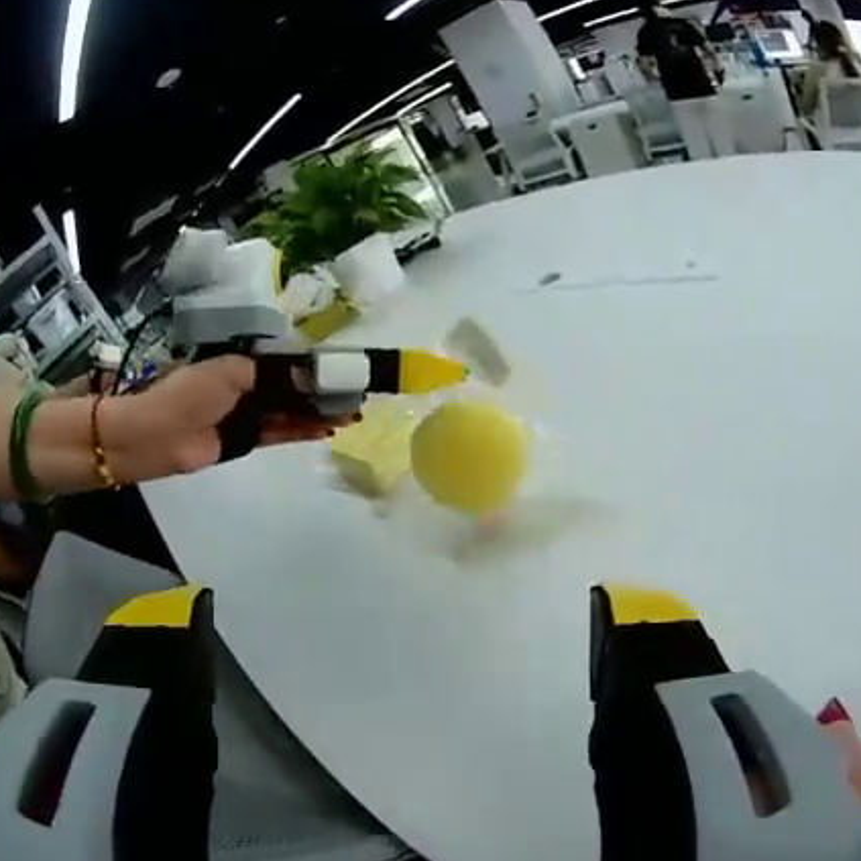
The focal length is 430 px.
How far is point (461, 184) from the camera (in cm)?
486.8
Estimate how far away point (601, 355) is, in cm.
38.9
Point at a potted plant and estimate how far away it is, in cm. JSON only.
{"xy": [345, 206], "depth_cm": 80.0}
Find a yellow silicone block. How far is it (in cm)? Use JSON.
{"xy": [371, 450], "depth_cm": 38.8}
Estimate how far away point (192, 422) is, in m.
0.23
